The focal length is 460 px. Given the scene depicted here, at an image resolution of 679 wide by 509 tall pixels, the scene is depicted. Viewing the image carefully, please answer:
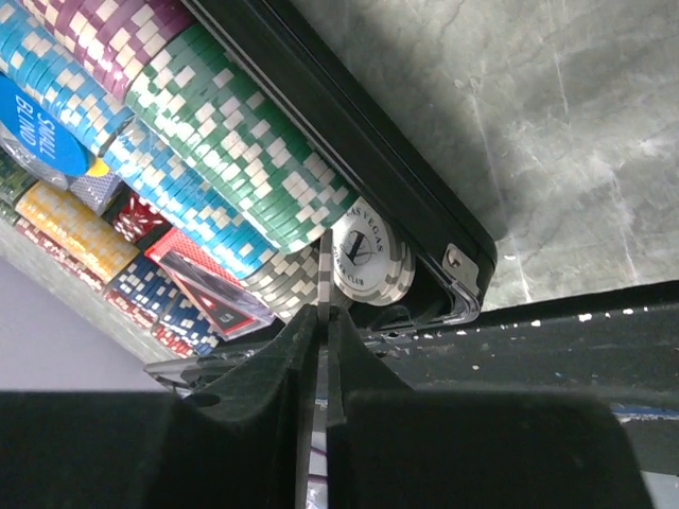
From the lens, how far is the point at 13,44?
0.147 m

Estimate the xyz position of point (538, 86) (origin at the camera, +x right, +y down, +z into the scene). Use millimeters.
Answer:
(53, -44, 121)

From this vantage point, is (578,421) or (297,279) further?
(297,279)

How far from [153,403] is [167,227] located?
0.744 ft

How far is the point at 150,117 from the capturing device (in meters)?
0.132

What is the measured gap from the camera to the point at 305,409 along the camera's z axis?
0.359 ft

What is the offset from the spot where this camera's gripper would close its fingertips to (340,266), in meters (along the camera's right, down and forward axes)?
(0.005, -0.014, 0.009)

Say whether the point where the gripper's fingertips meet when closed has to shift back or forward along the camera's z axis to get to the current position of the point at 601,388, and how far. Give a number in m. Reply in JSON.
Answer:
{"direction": "forward", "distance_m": 0.052}

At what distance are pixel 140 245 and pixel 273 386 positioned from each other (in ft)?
0.751

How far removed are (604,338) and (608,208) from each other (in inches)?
2.58

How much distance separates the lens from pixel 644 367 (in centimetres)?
17.8

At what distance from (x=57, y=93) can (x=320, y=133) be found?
0.097 metres

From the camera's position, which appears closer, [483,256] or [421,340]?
[483,256]

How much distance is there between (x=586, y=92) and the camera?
4.55 inches

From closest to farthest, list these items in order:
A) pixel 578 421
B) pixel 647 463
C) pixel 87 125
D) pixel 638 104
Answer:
pixel 578 421, pixel 638 104, pixel 87 125, pixel 647 463

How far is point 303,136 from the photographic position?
13.6 cm

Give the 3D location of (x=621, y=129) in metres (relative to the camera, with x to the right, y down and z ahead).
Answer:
(0.073, -0.032, 0.118)

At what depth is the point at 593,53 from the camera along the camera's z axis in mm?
108

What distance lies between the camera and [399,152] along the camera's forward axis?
14.0cm

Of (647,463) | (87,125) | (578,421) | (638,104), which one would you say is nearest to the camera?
(578,421)

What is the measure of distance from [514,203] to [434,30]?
62mm

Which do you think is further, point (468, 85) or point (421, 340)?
point (421, 340)

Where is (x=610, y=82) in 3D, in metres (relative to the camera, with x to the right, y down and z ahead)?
(0.066, -0.042, 0.111)

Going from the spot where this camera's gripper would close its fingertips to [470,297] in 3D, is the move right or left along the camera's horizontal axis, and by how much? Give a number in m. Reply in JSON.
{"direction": "right", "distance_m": 0.046}

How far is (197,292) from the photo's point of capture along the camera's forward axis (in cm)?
25.5

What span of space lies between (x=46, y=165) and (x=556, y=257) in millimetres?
246

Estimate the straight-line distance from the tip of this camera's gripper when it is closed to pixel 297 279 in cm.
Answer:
3.5
